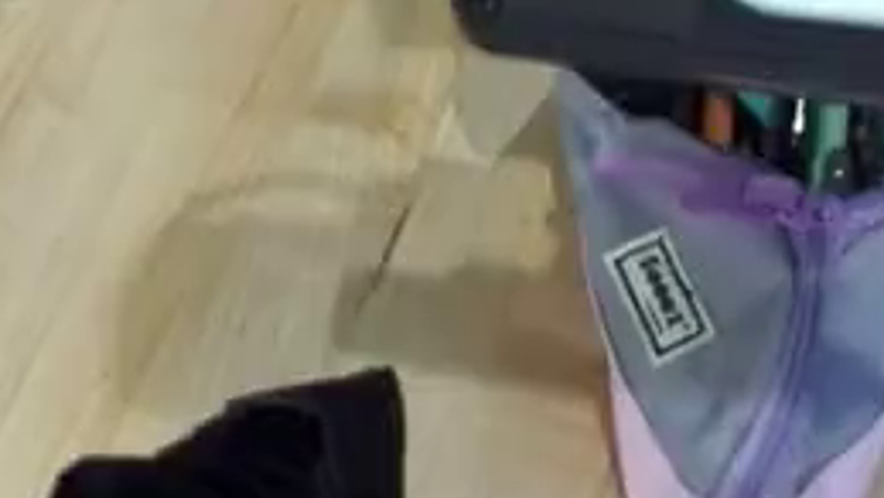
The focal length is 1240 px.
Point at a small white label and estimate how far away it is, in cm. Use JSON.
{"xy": [657, 288], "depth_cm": 36.9}
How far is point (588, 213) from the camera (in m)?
0.382
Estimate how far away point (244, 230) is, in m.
0.413
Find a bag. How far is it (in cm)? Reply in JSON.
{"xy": [786, 291], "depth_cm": 34.3}
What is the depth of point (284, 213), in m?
0.416
